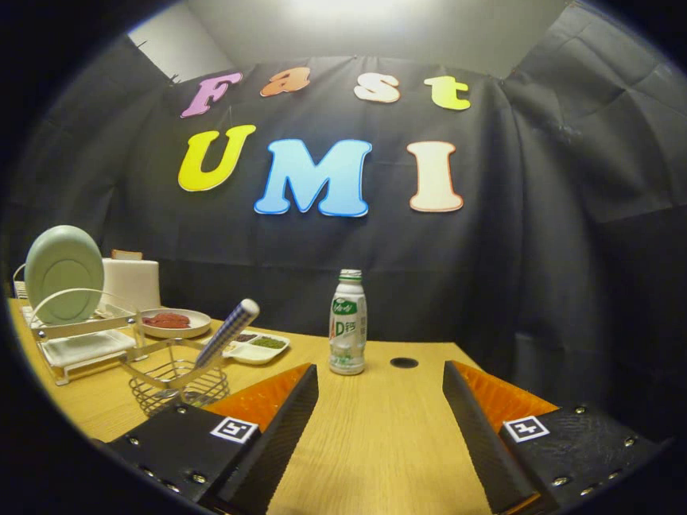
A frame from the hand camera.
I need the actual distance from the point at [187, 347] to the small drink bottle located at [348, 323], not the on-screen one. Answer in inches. Around 13.1 inches.
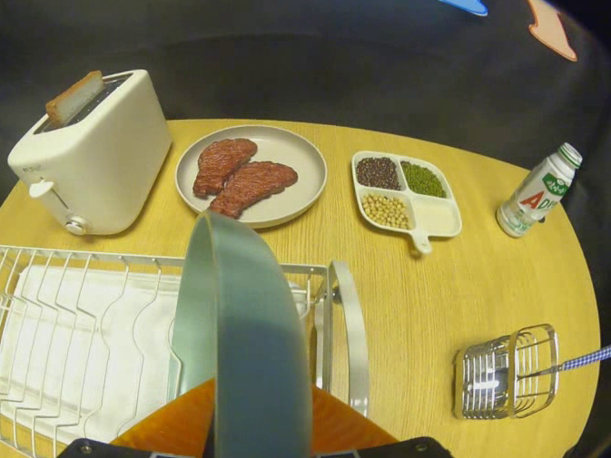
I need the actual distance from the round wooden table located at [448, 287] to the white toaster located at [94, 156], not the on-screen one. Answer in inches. Around 16.9 inches.
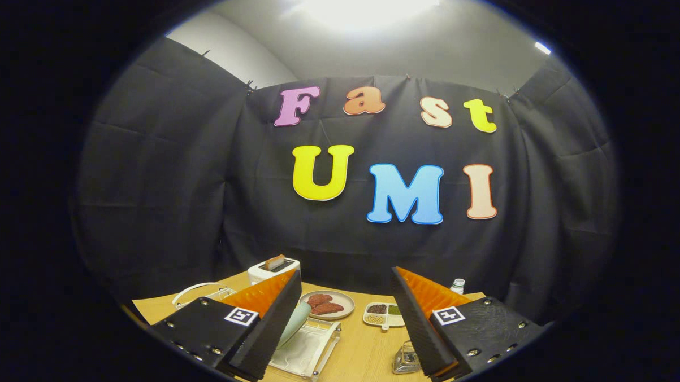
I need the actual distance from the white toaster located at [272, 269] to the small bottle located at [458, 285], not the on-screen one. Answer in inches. Around 24.0 inches.
